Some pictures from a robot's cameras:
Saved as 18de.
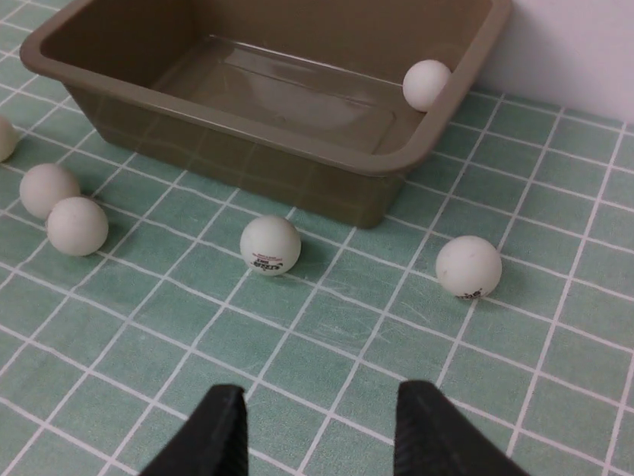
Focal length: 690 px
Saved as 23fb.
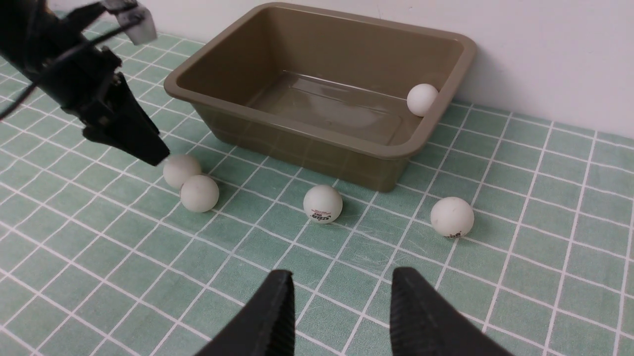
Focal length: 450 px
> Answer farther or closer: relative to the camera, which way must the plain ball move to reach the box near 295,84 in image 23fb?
Farther
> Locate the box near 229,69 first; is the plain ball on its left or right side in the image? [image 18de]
Left
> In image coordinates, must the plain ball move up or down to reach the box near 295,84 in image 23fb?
Up
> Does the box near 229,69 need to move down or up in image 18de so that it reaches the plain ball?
Down
